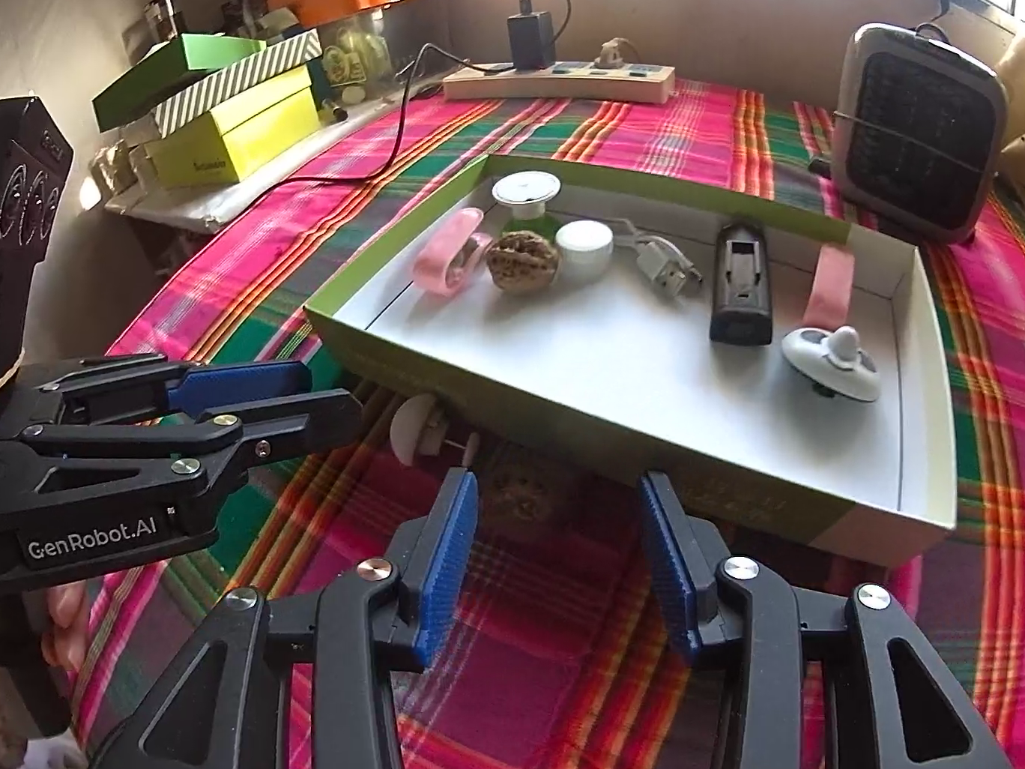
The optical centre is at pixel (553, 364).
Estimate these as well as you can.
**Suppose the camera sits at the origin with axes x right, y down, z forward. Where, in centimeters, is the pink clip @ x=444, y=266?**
(-4.8, -4.4, 20.0)

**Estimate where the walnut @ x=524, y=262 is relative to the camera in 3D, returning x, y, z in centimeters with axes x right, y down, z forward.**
(-1.2, -4.4, 19.5)

